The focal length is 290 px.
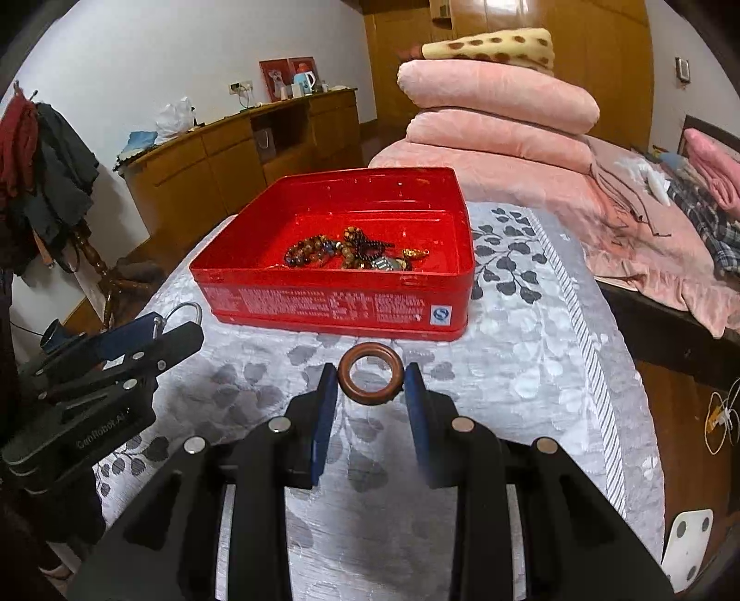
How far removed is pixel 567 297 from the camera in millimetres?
235

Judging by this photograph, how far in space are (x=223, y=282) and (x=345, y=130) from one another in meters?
2.63

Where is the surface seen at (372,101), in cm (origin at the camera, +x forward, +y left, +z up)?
(321.5, -1.6, 280.5)

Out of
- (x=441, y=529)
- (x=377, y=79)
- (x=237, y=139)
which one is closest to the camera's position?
(x=441, y=529)

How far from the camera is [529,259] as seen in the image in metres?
0.28

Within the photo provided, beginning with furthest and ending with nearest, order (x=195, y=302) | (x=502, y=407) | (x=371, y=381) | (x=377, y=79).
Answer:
(x=377, y=79), (x=195, y=302), (x=371, y=381), (x=502, y=407)

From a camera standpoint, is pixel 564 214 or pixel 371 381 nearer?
pixel 371 381

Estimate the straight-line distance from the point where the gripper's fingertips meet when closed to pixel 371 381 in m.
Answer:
0.08

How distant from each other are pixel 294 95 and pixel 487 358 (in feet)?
7.85

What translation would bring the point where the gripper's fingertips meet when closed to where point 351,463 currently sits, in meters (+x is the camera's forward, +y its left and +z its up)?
(0.030, 0.013, -0.065)

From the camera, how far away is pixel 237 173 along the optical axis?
4.931ft

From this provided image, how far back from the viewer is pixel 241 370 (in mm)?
220

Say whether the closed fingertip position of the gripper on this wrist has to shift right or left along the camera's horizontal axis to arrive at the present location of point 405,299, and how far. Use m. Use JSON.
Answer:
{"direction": "right", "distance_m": 0.023}

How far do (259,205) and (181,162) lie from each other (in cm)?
135.8

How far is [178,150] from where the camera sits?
109.6cm

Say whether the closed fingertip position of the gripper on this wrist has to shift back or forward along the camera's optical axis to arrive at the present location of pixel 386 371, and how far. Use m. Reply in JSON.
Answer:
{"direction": "forward", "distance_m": 0.079}

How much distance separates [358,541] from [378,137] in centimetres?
335.1

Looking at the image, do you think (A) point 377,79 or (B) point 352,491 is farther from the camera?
(A) point 377,79

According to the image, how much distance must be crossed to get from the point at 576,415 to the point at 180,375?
0.33m

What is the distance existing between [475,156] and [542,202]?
0.27 metres

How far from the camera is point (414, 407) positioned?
91mm

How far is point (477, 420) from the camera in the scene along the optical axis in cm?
16.9

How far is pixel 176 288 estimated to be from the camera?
12.56 inches

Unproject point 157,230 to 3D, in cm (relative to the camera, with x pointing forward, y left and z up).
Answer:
(132.0, 128.7, 43.9)

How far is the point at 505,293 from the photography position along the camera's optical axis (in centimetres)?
24.9

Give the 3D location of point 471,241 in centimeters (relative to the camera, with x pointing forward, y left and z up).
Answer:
(19.9, -7.4, 4.6)
